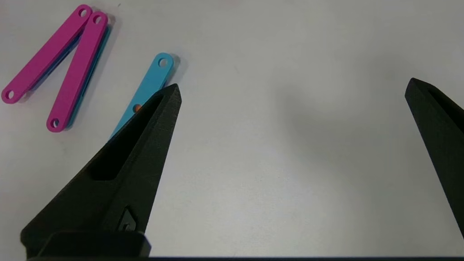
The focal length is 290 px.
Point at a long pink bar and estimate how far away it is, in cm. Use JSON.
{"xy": [43, 59], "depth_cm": 30.0}
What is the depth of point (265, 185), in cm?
25.9
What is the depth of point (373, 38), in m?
0.271
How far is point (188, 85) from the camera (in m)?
0.285
